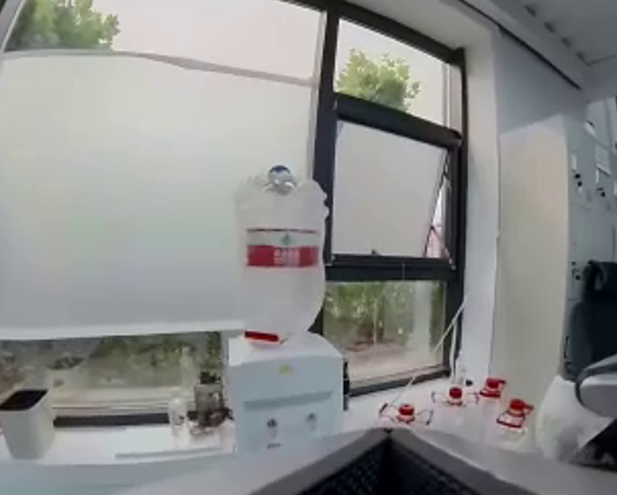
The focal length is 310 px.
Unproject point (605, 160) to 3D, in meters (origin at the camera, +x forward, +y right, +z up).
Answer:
(1.220, 1.633, 0.566)

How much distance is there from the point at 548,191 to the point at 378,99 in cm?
107.6

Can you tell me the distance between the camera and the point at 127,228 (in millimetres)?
1313

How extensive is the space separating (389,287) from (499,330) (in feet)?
2.21

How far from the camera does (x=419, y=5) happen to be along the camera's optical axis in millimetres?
1507

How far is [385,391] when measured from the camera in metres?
1.54

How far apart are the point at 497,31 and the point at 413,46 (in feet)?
1.89

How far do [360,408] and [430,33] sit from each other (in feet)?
7.59

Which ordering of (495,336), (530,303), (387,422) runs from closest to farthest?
(387,422) → (530,303) → (495,336)

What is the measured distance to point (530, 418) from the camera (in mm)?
955

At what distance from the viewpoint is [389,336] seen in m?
1.72

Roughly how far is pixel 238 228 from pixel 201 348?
0.84 meters

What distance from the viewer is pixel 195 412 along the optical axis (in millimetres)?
1288

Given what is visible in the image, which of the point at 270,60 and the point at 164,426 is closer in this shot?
the point at 164,426

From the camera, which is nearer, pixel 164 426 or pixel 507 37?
pixel 164 426

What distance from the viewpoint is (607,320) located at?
99.9cm

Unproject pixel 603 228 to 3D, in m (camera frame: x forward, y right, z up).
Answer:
(1.168, 1.543, 0.154)

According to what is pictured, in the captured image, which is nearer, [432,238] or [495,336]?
[495,336]

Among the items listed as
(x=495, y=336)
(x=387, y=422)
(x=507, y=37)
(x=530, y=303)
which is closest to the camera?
(x=387, y=422)

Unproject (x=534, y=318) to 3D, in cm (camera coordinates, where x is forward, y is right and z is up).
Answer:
(118.7, 107.0, -32.8)

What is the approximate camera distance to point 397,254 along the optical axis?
171.8 centimetres

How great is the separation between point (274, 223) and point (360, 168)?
971mm

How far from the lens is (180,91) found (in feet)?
4.55
